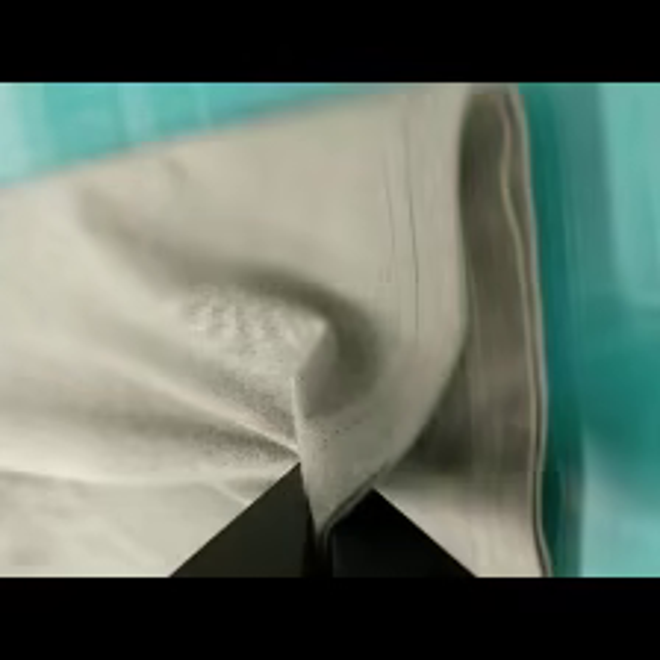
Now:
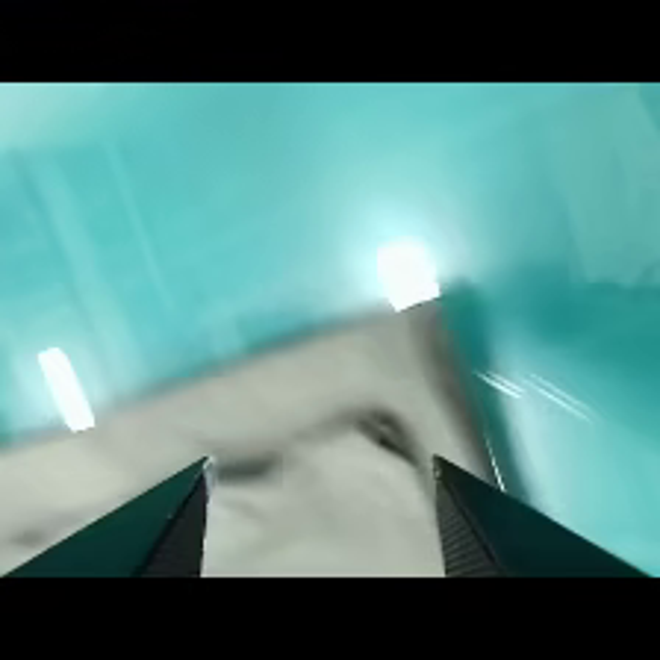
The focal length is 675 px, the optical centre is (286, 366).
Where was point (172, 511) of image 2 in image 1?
on the gripper
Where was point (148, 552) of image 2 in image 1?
on the gripper
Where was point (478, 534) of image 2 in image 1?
on the gripper
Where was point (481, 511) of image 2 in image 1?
on the gripper
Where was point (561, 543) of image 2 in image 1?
on the gripper
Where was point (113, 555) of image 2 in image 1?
on the gripper
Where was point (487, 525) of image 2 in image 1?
on the gripper
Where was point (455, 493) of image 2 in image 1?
on the gripper
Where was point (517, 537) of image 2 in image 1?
on the gripper
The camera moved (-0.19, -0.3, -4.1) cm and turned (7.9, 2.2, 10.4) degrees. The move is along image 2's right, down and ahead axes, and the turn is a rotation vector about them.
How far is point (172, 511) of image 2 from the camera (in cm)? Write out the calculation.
Match in image 1: it moves with the camera, so can't triangulate
Depth ~ 16.1 cm
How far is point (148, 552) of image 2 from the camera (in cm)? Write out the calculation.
Match in image 1: it moves with the camera, so can't triangulate
Depth ~ 14.6 cm
